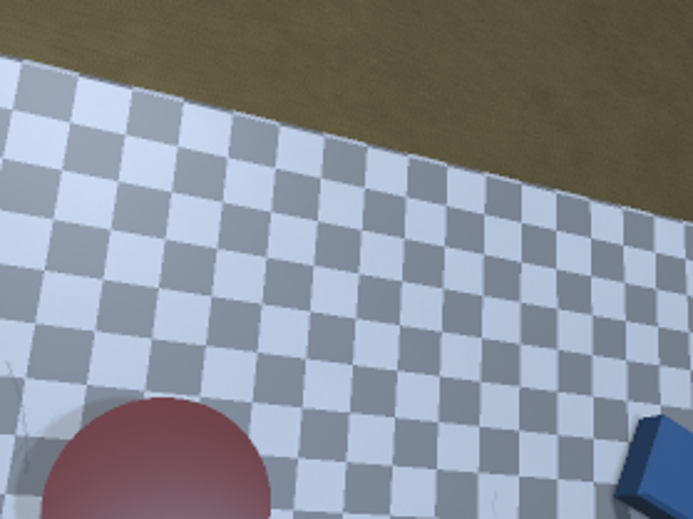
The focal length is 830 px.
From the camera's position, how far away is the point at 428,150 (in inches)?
42.61

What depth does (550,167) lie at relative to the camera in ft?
3.743

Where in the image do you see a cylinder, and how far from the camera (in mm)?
(155,510), 152 mm

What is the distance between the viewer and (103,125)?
204 mm

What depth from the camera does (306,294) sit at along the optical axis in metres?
0.208

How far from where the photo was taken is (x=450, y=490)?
20.4 cm
